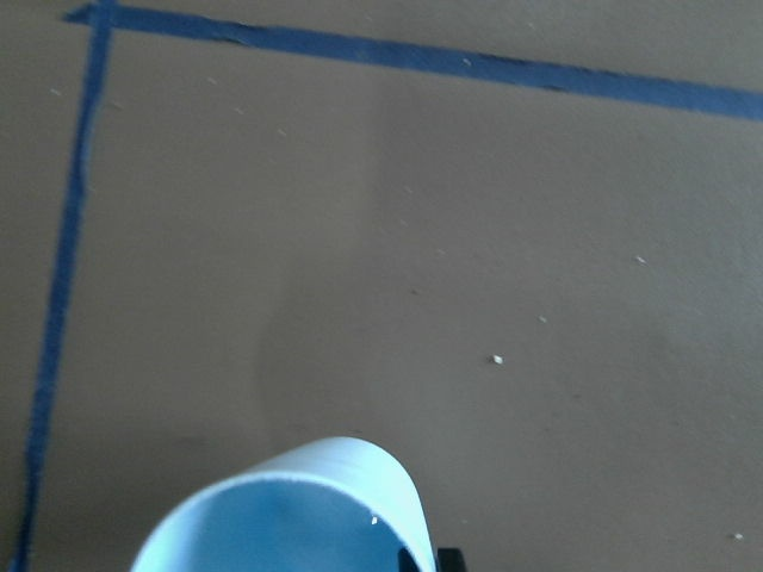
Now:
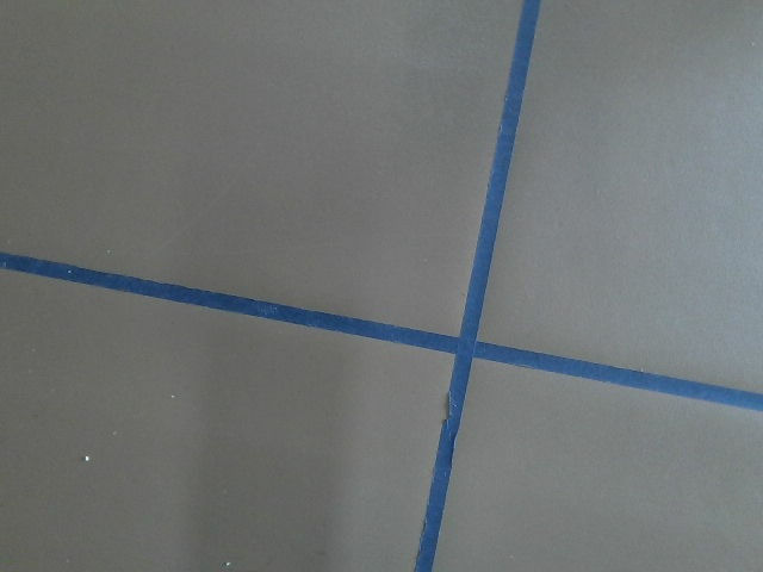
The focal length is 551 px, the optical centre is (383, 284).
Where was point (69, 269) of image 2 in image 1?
[471, 63]
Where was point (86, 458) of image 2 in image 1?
[494, 357]
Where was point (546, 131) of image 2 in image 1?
out of view
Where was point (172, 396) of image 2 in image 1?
[639, 259]
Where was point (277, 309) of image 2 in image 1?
out of view
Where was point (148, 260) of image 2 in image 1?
[600, 42]
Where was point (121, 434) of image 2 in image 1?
[552, 320]
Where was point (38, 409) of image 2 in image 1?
[419, 281]
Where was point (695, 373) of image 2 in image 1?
out of view
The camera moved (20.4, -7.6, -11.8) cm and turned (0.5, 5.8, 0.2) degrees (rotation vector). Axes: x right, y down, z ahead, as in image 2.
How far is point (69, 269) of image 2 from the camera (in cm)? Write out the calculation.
Same point in image 1: (471, 63)
Lens distortion: small
Without the rotation = (471, 63) rotated by (-0.5, -5.8, -0.2) degrees = (414, 71)
Shift in x = 414 - 69 = 345 px
Pixels from centre = 414 - 383 = 31 px
Depth = (focal length * move right - pixels from centre * move ahead) / shift = (551 * 20.4 - 31 * (-11.8)) / 345 = (11240.4 - (-365.8)) / 345 = 11606.2 / 345 = 33.6 cm
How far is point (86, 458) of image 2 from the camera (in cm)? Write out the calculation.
Same point in image 1: (494, 357)
Lens distortion: small
Without the rotation = (494, 357) rotated by (-0.5, -5.8, -0.2) degrees = (437, 360)
Shift in x = 437 - 86 = 351 px
Pixels from centre = 437 - 383 = 54 px
Depth = (focal length * move right - pixels from centre * move ahead) / shift = (551 * 20.4 - 54 * (-11.8)) / 351 = (11240.4 - (-637.2)) / 351 = 11877.6 / 351 = 33.8 cm
